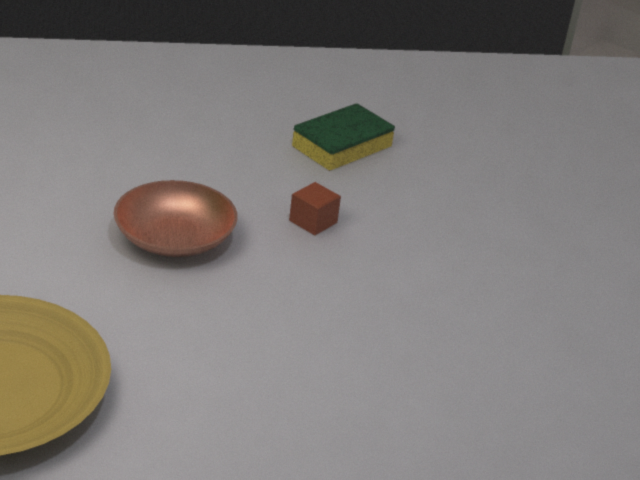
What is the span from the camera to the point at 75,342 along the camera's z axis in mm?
934

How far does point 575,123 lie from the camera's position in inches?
53.23

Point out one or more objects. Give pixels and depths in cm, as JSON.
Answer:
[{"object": "bowl", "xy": [175, 217], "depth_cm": 110.8}, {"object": "sponge", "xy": [343, 136], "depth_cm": 122.1}]

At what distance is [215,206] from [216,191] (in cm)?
1.4

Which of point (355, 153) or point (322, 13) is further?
point (322, 13)

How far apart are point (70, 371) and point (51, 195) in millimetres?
261

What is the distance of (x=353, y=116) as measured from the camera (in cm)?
125.8

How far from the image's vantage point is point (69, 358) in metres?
0.93

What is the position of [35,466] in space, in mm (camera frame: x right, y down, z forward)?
(-202, 161, 843)

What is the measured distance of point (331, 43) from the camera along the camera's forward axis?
3.23 meters

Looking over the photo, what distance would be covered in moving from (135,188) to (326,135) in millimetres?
222

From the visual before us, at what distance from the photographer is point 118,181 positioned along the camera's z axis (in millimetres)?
1156

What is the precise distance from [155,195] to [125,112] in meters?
0.19

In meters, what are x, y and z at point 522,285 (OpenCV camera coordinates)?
(0.185, 0.042, 1.084)

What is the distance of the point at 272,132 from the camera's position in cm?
126.4

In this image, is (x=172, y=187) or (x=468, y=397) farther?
(x=172, y=187)

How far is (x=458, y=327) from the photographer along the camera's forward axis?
40.30 inches

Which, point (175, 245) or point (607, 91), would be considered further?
point (607, 91)
